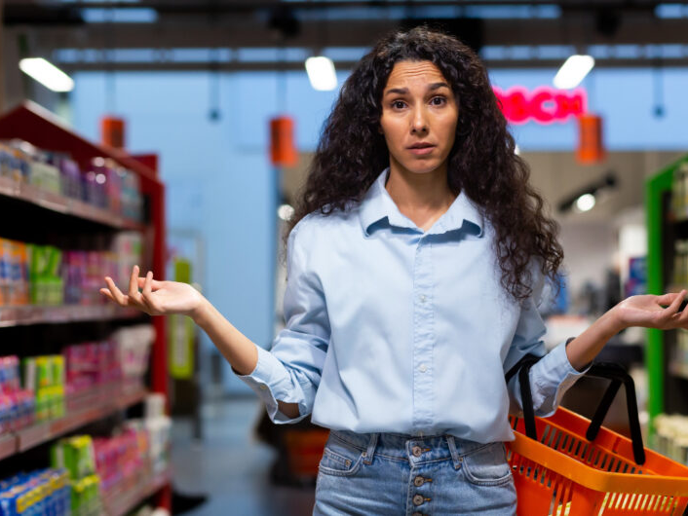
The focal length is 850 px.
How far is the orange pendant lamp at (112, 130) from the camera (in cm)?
947.7
